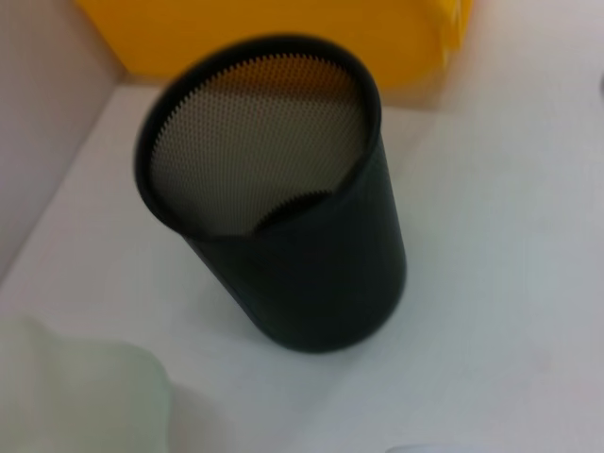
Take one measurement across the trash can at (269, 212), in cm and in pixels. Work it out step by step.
Real span ≈ 12.5 cm
Endpoints: (242, 44), (291, 347)
Span in the image = √((291 - 242)² + (347 - 44)²) = 307 px
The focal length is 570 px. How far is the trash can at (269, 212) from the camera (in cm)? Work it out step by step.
Distance = focal length × real span / span in the image = 570 × 12.5 / 307 = 23.2 cm
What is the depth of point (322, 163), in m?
0.26
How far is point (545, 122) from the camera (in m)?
0.28
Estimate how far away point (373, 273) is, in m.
0.22
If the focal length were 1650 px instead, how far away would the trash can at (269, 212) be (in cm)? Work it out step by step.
Distance = focal length × real span / span in the image = 1650 × 12.5 / 307 = 67.2 cm
